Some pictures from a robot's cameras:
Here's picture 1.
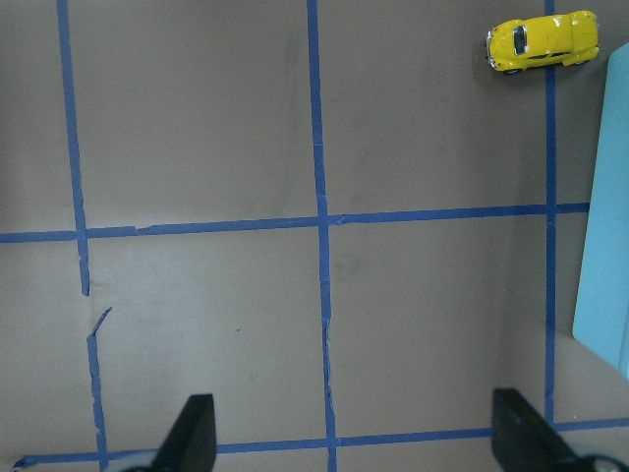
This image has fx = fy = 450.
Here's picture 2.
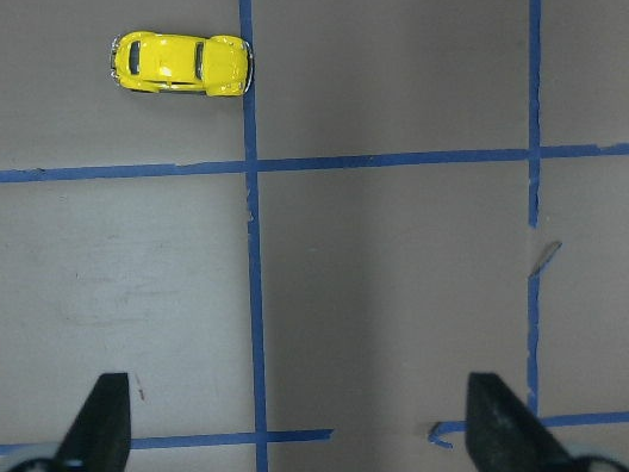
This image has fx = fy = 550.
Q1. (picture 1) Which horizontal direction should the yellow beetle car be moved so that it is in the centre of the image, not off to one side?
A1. left

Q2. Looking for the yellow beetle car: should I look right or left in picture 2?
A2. left

